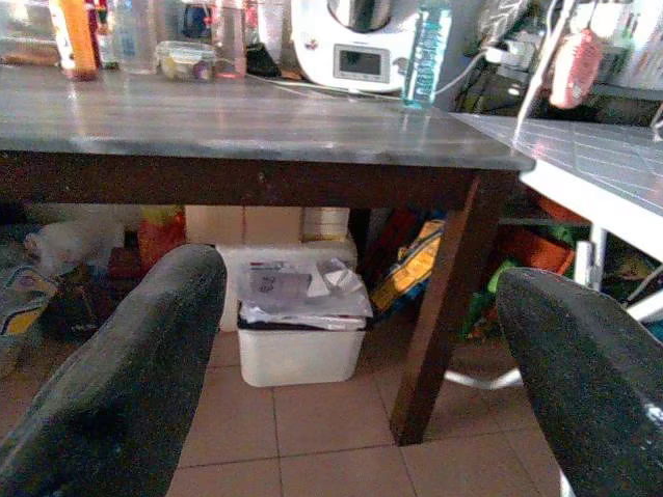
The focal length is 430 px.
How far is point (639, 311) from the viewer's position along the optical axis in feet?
2.082

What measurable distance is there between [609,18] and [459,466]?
1.014 meters

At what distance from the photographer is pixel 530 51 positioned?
96.4 centimetres

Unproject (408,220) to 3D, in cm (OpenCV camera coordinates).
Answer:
(20.8, -7.5, 113.4)

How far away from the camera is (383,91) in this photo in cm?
89.0

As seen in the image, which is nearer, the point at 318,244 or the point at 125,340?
the point at 125,340

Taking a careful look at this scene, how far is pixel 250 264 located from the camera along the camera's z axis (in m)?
1.078

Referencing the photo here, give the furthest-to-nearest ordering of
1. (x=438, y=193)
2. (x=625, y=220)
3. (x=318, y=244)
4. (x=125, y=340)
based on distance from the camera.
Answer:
(x=318, y=244) > (x=438, y=193) > (x=625, y=220) > (x=125, y=340)

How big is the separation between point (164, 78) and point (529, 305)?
0.895 meters

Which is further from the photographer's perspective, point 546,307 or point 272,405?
point 272,405

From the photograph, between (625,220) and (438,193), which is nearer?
(625,220)

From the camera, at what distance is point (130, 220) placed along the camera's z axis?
1.131 meters

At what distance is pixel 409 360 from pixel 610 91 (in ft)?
2.469

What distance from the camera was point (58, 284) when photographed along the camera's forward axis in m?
1.036

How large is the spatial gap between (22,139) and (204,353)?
508mm

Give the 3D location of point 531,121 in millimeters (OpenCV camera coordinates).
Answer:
(404, -256, 847)

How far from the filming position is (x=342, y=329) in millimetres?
977

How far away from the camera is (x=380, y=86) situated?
2.906 ft

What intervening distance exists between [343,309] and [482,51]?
27.81 inches

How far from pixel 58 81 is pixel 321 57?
0.484 meters

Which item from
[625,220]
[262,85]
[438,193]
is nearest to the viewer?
[625,220]

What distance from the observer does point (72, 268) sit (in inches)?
41.61

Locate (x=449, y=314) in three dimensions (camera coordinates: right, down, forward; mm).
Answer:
(215, 122, 769)
